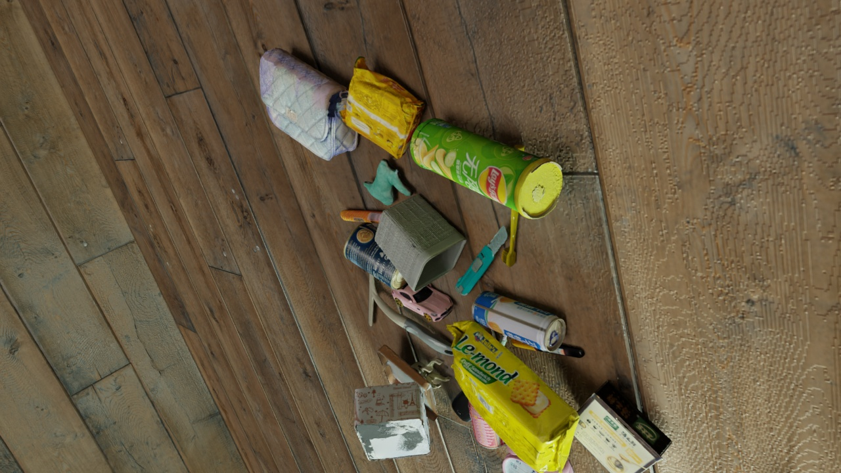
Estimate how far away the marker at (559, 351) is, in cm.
88.7
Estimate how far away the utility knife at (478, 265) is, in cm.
90.7
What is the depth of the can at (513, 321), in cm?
87.6
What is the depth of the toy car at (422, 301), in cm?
103.8
